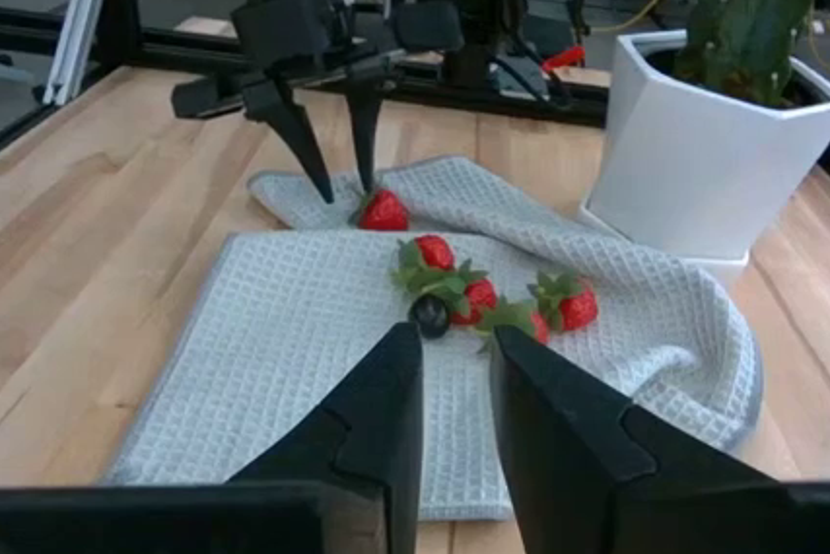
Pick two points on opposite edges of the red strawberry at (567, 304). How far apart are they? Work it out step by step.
True span ≈ 3.2 cm
Endpoints: (556, 279), (579, 328)
Span in the image = √((579 - 556)² + (328 - 279)²) = 54 px
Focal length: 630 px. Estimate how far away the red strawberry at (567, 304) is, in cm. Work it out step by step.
Depth = focal length × true span / span in the image = 630 × 3.2 / 54 = 37.3 cm
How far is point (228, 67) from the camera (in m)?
0.64
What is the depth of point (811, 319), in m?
0.42
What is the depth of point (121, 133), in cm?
53.4
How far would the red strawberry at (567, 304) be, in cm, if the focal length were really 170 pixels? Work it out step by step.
Depth = focal length × true span / span in the image = 170 × 3.2 / 54 = 10.1 cm
